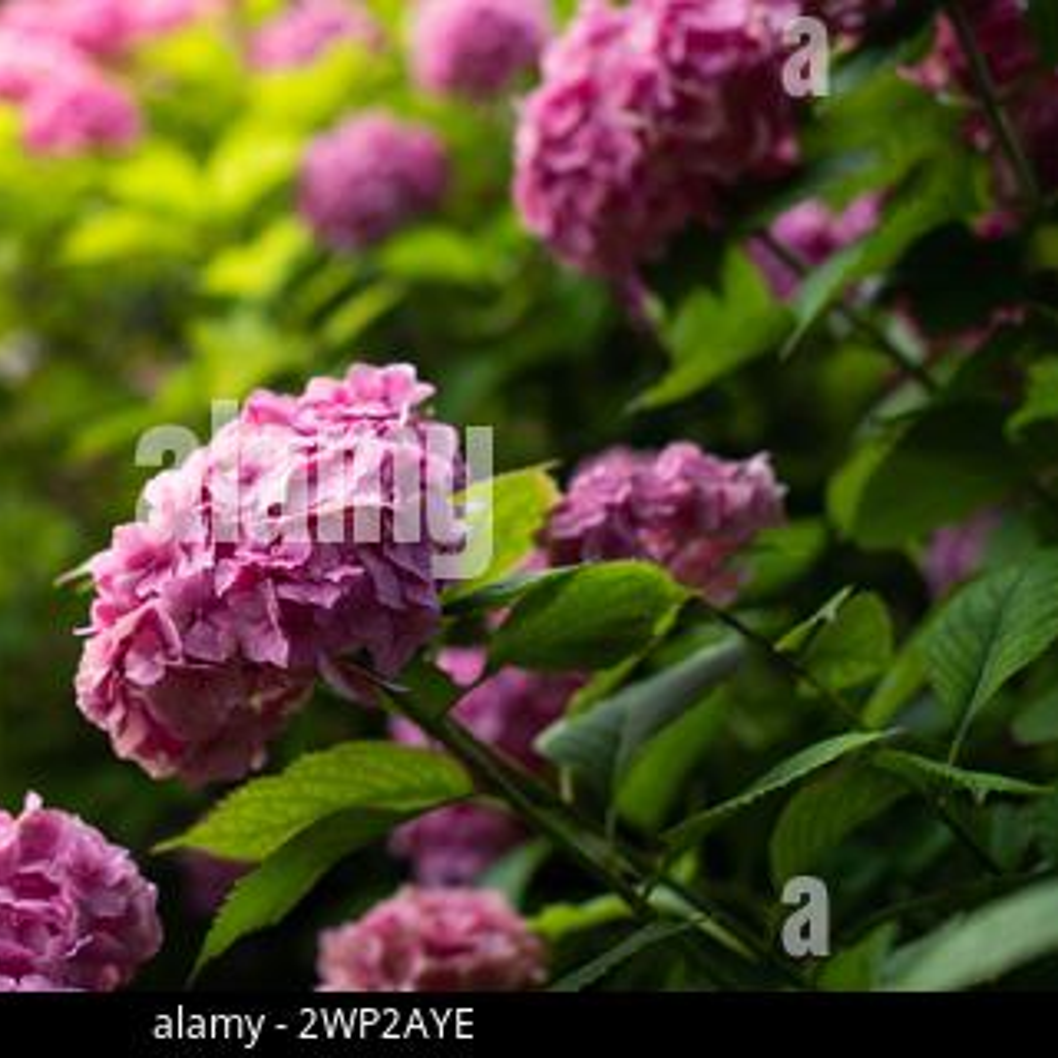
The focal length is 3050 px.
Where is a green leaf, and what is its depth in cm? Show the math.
Location: (322, 798)
Edge pixels: (160, 848), (454, 762)
Span in the image = √((454 - 160)² + (848 - 762)²) = 306 px
Real span ≈ 10.3 cm
Distance from the camera = focal length × real span / span in the image = 3050 × 10.3 / 306 = 102.7 cm
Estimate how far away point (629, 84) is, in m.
1.276
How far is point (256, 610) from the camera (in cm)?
95.6
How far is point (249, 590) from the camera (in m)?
0.956
